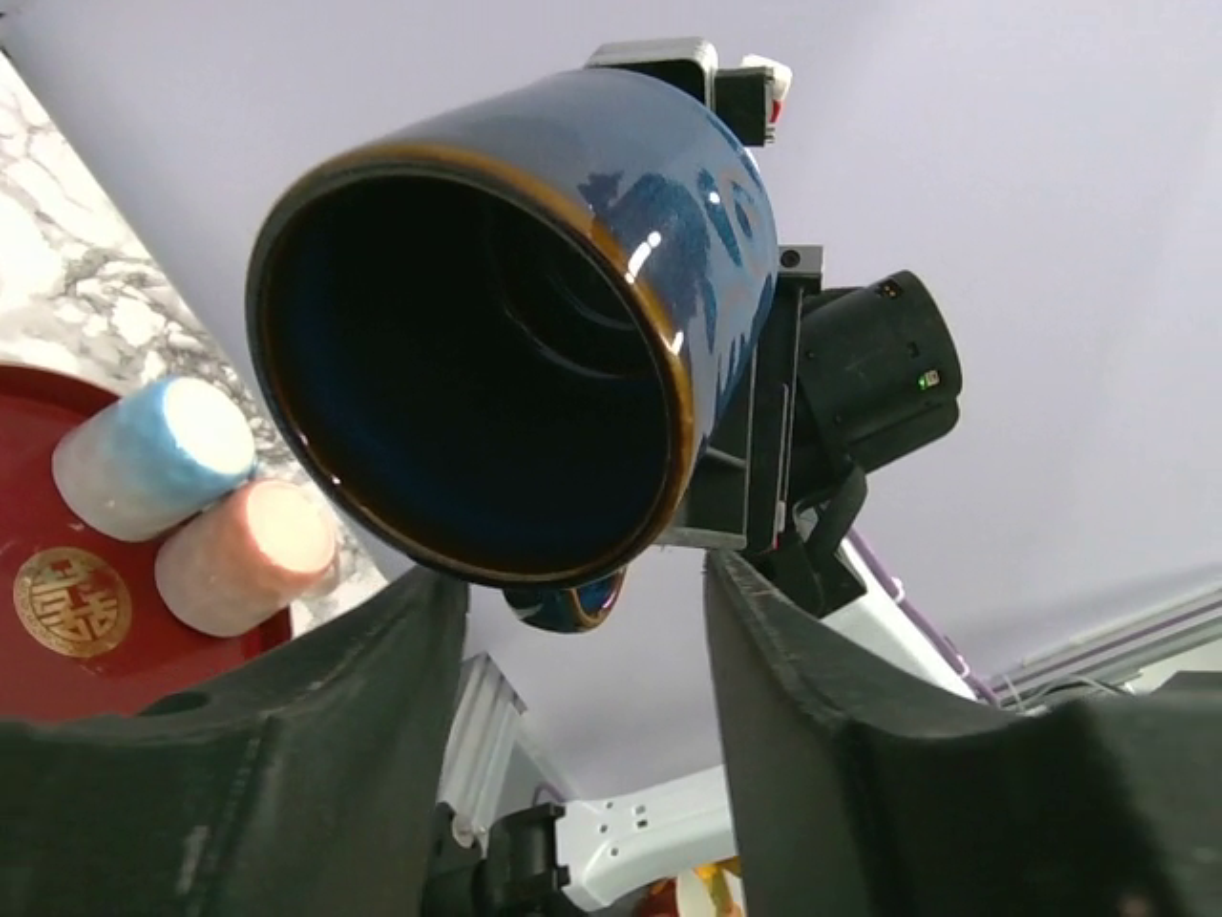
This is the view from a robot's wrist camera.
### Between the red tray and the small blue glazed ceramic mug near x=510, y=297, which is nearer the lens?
small blue glazed ceramic mug

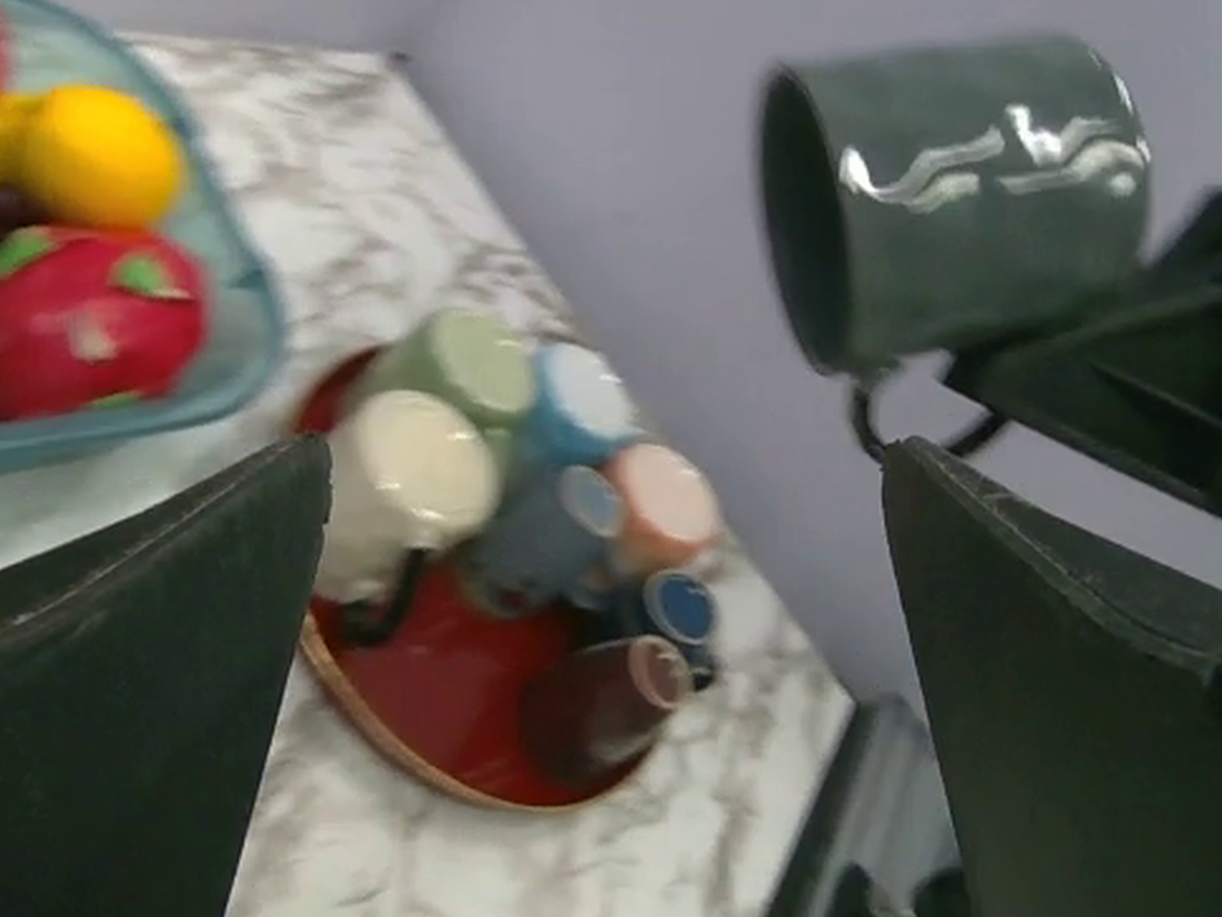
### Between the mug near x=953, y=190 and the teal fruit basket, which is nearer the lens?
mug

